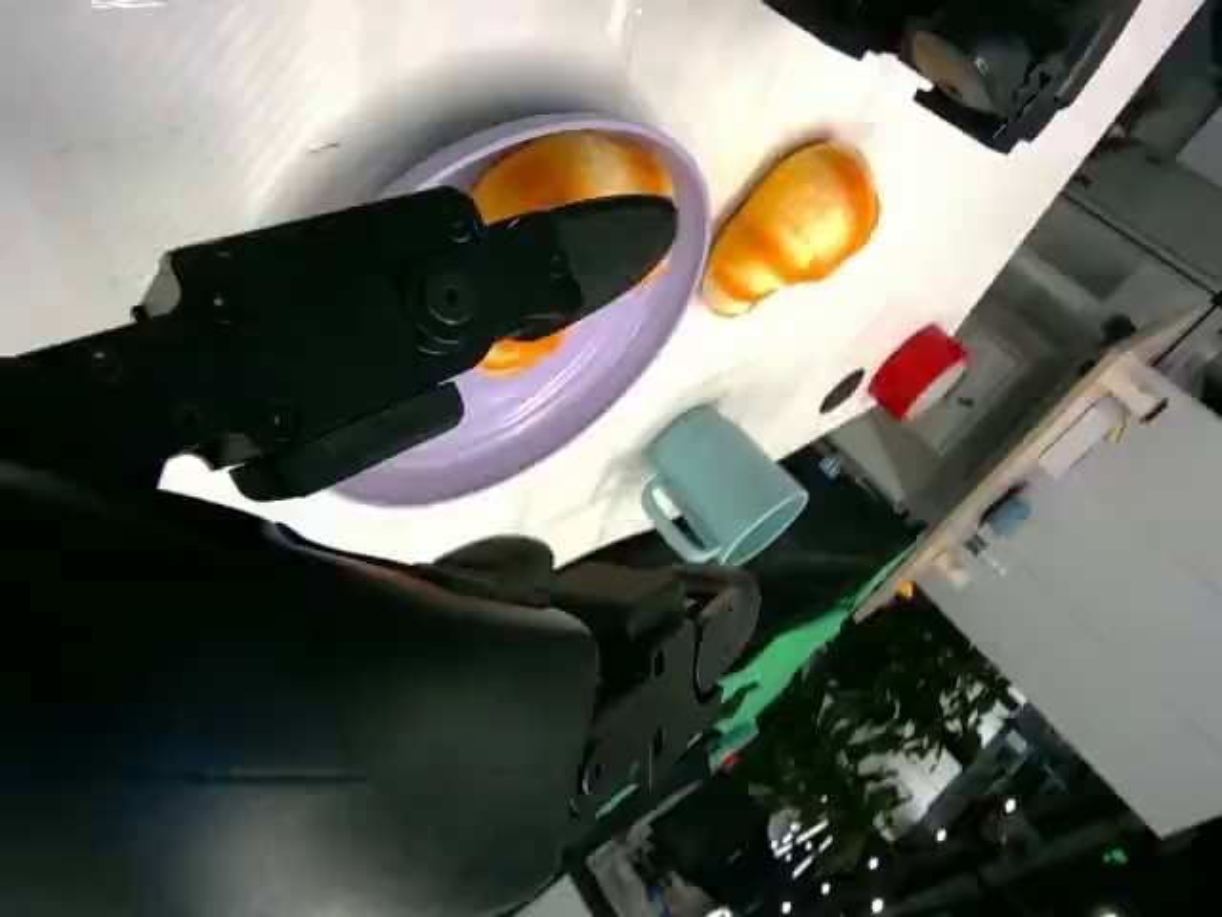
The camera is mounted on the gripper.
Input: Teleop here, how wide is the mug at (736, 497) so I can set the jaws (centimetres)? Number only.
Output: 12
